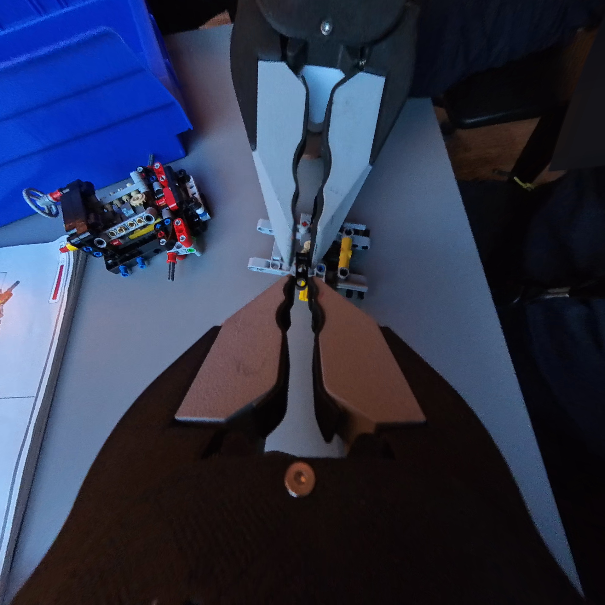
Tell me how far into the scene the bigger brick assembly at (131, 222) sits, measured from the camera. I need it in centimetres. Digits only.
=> 19.5
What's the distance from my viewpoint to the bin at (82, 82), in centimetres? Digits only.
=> 17.1
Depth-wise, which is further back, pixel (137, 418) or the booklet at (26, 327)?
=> booklet at (26, 327)
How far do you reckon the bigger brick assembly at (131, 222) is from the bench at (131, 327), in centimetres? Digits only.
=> 8.2
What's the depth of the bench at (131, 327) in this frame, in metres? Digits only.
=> 0.202
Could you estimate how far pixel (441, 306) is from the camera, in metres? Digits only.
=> 0.184
